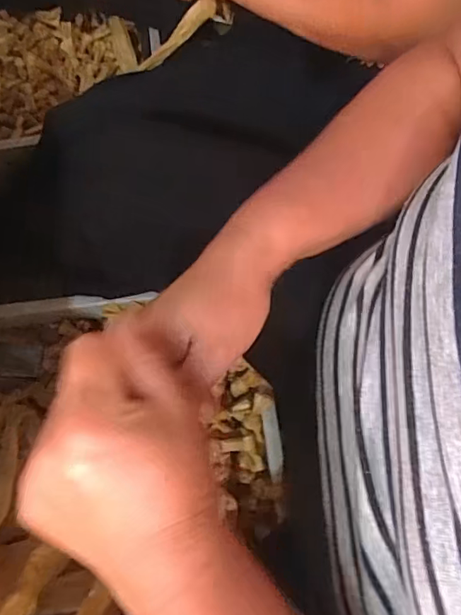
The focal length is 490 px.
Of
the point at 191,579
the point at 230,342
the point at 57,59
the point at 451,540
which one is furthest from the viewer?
the point at 57,59

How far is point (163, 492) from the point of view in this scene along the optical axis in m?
0.228

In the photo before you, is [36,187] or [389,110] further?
[36,187]

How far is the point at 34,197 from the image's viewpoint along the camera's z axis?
793 mm

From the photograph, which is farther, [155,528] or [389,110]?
[389,110]

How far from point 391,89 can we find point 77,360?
26.5cm

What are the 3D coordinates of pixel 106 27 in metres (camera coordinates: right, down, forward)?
(-0.211, -0.478, 0.780)

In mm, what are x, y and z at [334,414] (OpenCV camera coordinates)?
(60, 59, 298)

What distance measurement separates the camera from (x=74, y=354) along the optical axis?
0.243m

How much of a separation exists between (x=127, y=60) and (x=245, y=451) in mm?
635

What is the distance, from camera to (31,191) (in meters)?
0.783

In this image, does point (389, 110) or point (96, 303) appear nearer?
point (389, 110)

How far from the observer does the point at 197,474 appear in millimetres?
237

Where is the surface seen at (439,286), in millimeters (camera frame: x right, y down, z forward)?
(75, -9, 177)

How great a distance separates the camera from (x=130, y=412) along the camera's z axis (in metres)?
0.229

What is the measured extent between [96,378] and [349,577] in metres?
0.163

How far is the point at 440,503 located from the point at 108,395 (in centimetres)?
13.8

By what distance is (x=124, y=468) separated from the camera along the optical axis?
8.80 inches

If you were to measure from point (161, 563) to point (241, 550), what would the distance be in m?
0.037

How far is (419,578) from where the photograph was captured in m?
0.183

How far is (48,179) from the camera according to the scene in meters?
0.768

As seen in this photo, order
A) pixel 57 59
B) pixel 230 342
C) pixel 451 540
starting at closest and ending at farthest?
pixel 451 540 < pixel 230 342 < pixel 57 59

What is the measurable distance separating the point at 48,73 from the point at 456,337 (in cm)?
80.5
